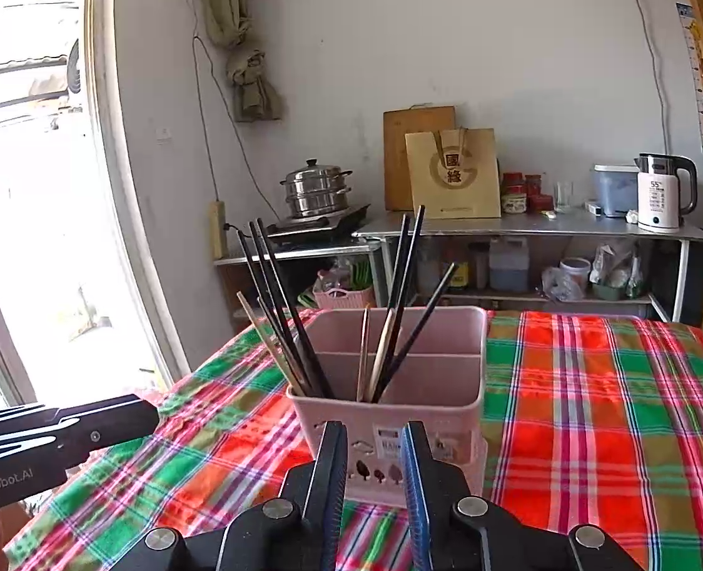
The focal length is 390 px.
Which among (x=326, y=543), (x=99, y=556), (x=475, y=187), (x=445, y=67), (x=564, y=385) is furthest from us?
(x=445, y=67)

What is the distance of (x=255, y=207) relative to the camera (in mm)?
1761

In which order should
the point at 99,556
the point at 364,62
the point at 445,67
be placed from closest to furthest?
the point at 99,556 < the point at 445,67 < the point at 364,62

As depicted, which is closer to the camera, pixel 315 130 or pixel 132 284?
pixel 132 284

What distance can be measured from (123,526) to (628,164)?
1769mm

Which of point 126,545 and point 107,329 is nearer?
point 126,545

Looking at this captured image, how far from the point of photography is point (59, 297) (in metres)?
2.96

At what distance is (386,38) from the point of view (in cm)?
142.8

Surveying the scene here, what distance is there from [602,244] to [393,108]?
100.4 cm

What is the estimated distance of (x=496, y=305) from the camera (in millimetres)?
1529

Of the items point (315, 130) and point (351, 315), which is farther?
point (315, 130)

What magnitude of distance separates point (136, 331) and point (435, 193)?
130.3cm

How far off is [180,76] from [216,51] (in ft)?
0.86

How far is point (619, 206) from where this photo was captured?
109.6 centimetres

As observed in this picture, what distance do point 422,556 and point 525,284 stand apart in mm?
1500

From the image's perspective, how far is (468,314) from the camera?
0.998ft

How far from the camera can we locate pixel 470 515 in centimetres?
6.8

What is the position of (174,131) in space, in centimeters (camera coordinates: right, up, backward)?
(-70.0, 63.4, -133.7)

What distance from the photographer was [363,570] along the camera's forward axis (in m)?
0.23

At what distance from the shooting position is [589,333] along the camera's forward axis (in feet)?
1.56

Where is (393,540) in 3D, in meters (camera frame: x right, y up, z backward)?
(0.031, -0.194, -0.247)

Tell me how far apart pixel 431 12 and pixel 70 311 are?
3880mm

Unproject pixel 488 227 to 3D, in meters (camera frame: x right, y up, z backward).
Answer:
(0.427, 0.191, -1.151)
